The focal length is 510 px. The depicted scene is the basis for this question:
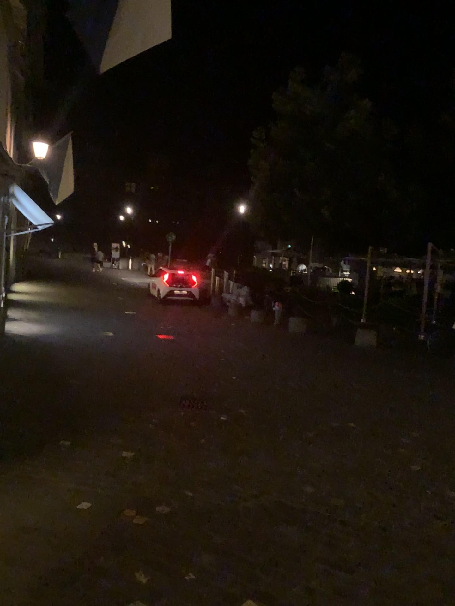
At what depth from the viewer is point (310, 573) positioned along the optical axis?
9.00 ft

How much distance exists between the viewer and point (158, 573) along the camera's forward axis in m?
2.62

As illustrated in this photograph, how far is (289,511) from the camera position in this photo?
11.3 ft

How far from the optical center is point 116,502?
11.1 ft

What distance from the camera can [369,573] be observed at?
9.16ft

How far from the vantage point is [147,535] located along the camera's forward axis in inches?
118

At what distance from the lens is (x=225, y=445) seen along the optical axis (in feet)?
15.4

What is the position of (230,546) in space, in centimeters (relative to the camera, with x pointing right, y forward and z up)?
(2, 293, -145)

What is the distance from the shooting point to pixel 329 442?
4895 mm

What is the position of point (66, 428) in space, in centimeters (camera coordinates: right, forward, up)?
(-150, 473, -124)

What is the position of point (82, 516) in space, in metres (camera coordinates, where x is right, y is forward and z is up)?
(-0.90, 3.16, -1.37)

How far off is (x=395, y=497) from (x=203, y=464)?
151cm

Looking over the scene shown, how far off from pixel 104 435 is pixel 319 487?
79.4 inches

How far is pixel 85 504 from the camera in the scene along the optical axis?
332 cm
